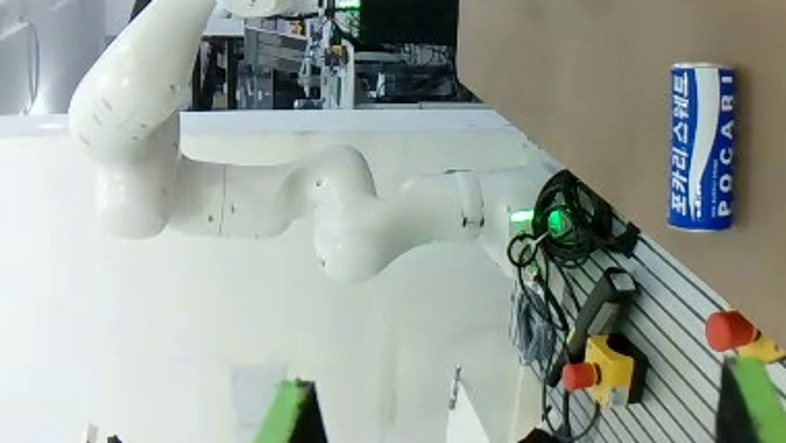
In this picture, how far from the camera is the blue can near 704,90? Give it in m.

0.562

